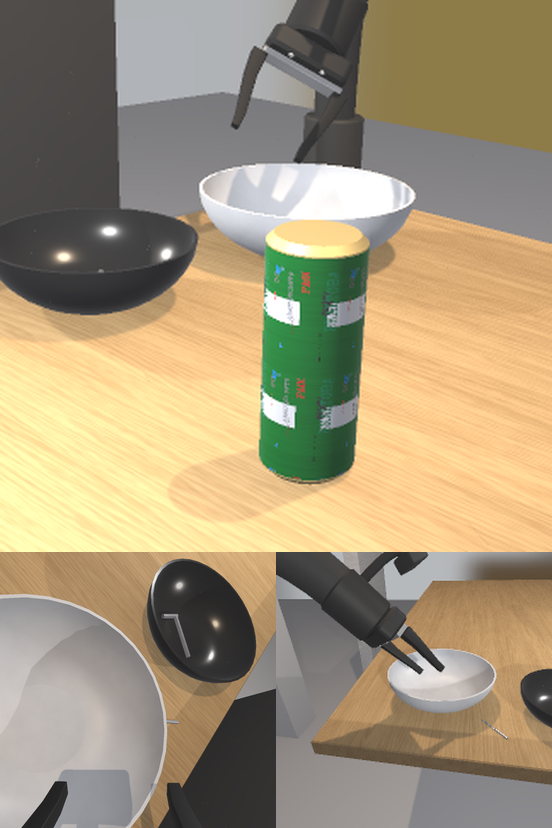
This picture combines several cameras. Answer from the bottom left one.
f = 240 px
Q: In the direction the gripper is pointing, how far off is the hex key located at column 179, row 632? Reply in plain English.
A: In the pointing direction, the distance still to close between the jaws and the hex key located at column 179, row 632 is 20.9 centimetres.
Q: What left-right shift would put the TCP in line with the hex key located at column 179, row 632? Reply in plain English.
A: Taken left-right from the claw, the hex key located at column 179, row 632 is located 7.1 centimetres right.
